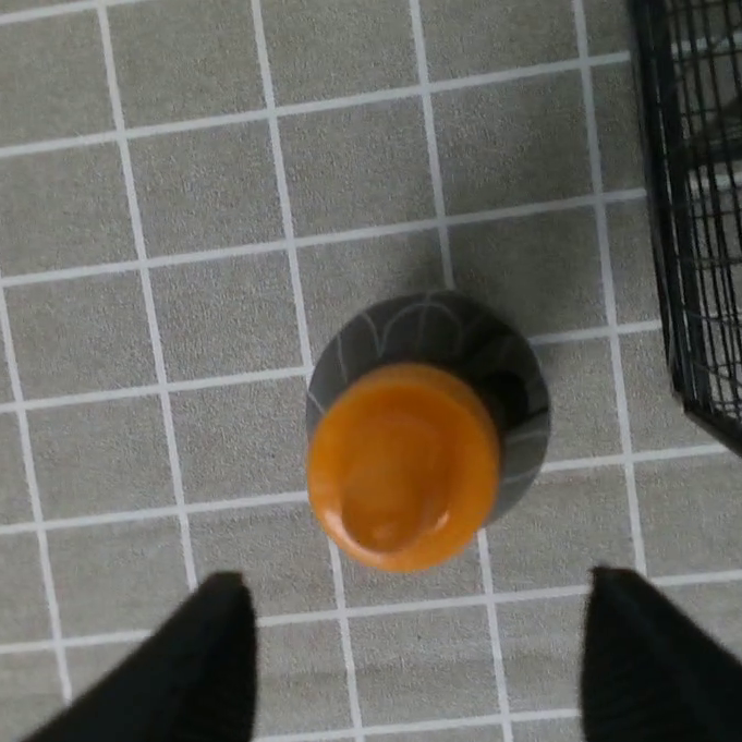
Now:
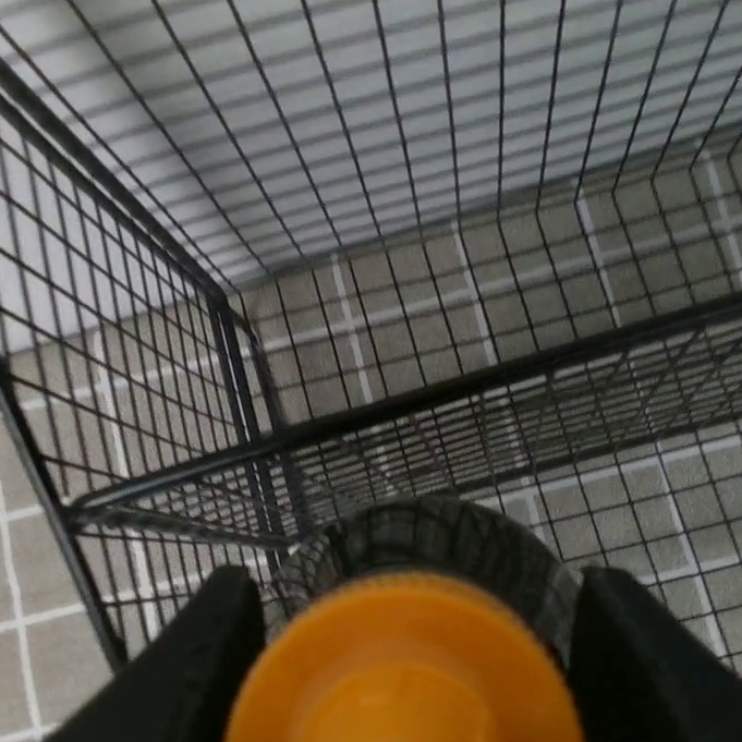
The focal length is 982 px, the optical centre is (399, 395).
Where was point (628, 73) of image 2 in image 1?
out of view
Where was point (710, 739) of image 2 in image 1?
on the gripper
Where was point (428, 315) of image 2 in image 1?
out of view
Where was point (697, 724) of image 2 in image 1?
on the gripper
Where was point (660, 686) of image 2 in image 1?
on the gripper
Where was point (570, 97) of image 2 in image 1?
out of view
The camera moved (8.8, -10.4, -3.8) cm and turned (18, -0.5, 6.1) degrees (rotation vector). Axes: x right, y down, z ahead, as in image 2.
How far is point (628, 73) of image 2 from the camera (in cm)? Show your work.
In image 1: out of view, so can't triangulate
Depth ≈ 29.4 cm
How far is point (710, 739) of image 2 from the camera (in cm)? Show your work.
In image 1: it moves with the camera, so can't triangulate
Depth ≈ 7.9 cm
